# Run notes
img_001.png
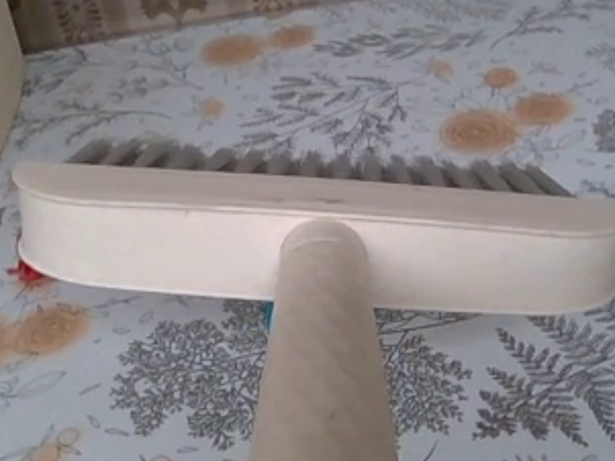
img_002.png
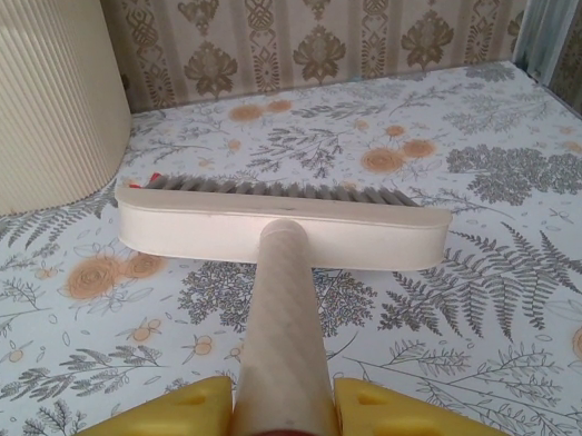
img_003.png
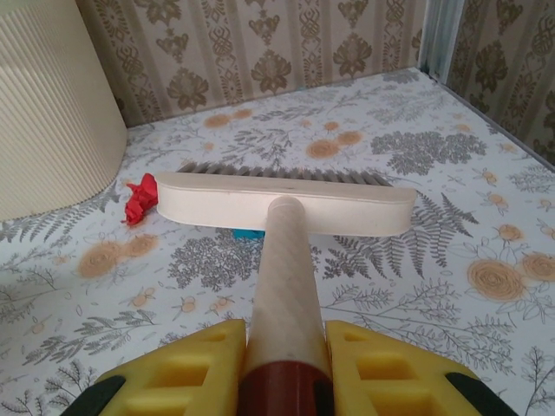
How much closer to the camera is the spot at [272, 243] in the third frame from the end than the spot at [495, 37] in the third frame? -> 28.2 centimetres.
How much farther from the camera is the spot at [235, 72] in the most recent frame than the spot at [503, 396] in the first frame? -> 24.9 centimetres.
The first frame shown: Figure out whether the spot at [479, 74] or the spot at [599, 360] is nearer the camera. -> The spot at [599, 360].
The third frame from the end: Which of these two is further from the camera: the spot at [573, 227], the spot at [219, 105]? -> The spot at [219, 105].
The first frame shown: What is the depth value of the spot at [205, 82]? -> 49.9 centimetres.
